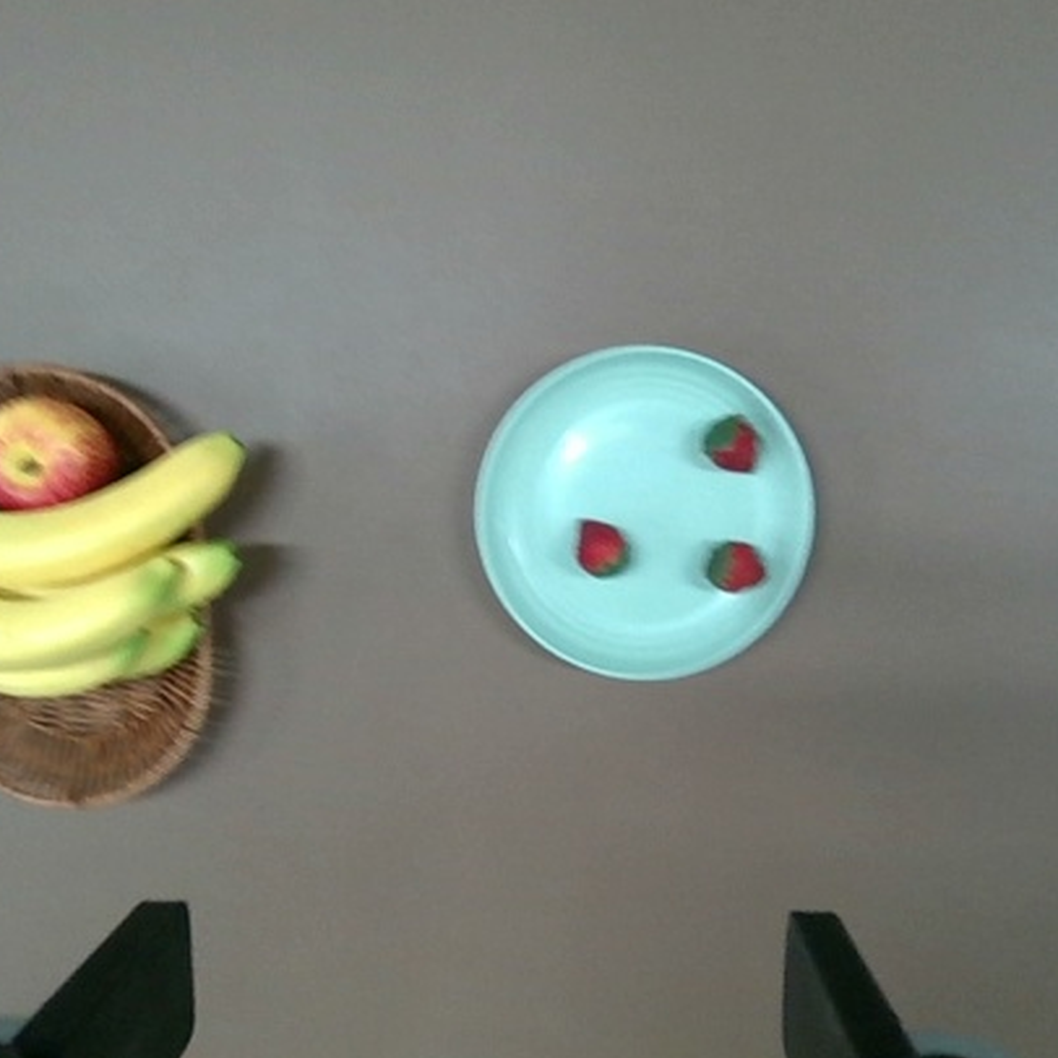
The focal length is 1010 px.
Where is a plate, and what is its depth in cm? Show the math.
Position in the image: (600, 444)
Endpoints: (475, 513), (814, 513)
Span in the image = 814 - 475 = 339 px
Real span ≈ 20.3 cm
Distance from the camera = focal length × real span / span in the image = 1010 × 20.3 / 339 = 60.5 cm
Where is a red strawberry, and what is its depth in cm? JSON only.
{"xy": [733, 569], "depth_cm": 59.9}
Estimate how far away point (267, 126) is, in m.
0.607
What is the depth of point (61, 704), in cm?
66.2
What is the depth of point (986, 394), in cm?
60.5
